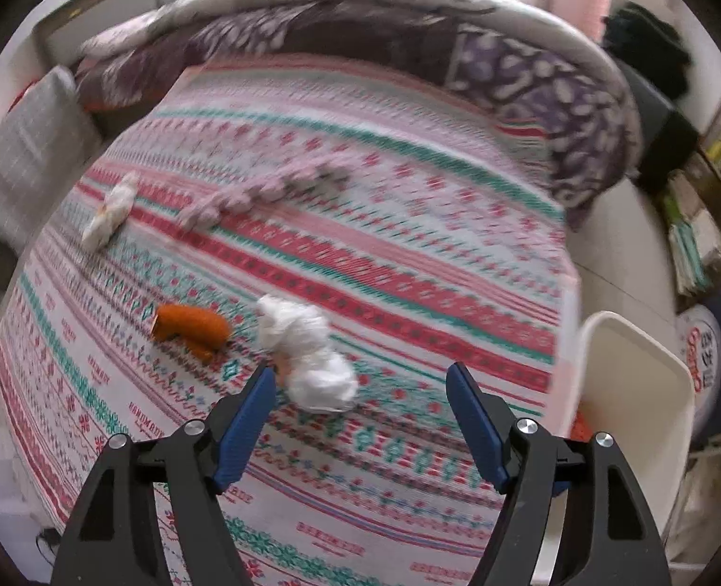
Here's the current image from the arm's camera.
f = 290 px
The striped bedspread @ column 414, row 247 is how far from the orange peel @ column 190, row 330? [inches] About 6.2 inches, straight-line.
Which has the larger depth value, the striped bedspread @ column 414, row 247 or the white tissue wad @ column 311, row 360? Farther: the striped bedspread
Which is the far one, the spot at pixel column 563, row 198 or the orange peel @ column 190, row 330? The spot at pixel column 563, row 198 is further.
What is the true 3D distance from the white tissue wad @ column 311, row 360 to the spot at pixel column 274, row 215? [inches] ~4.9 inches
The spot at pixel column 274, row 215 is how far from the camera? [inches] It's 8.3 inches away.
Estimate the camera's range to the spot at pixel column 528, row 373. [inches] It's roughly 6.2 inches from the lens.
